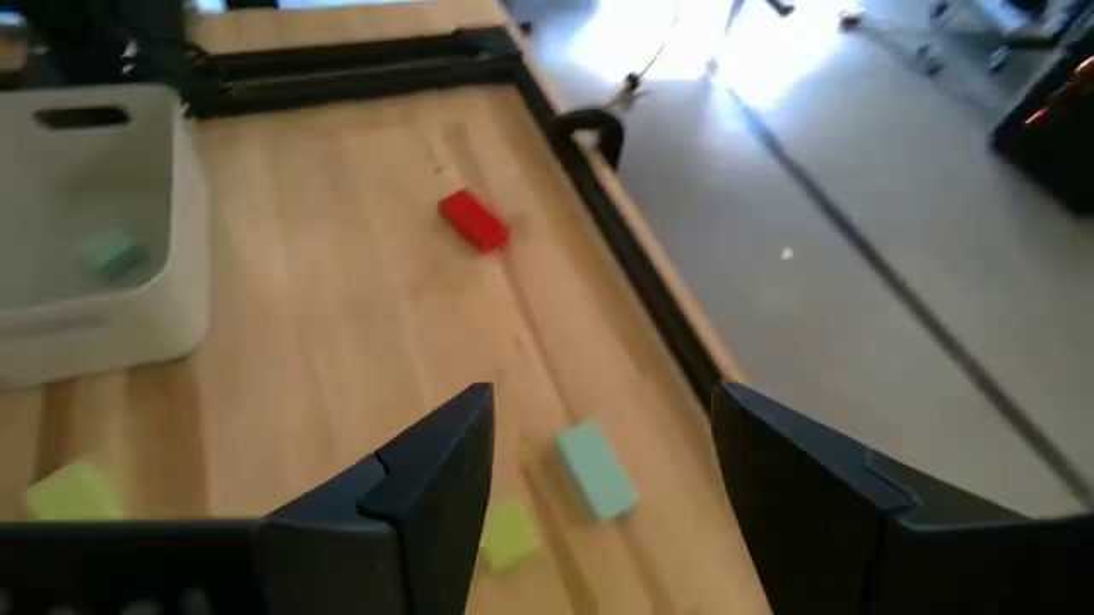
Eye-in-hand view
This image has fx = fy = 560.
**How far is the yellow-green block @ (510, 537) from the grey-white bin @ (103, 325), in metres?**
About 0.270 metres

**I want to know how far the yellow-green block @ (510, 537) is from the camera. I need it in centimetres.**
About 31.5 centimetres

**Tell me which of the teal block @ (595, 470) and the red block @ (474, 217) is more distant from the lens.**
The red block

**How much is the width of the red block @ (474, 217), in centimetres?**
About 3.7 centimetres

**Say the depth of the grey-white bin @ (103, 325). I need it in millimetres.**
About 325 millimetres

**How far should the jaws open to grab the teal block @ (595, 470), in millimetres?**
About 31 millimetres

